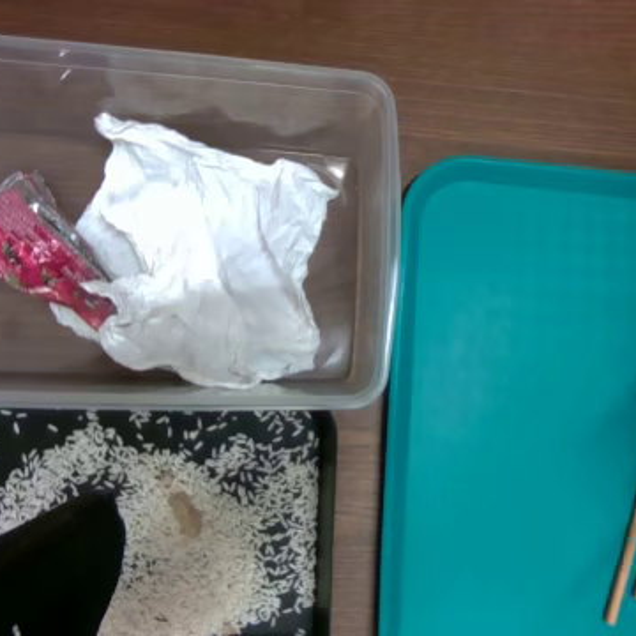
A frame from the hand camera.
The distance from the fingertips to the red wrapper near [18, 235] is 34.8 centimetres.
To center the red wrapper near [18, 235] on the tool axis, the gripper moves 23.0 centimetres left and 3.3 centimetres down.
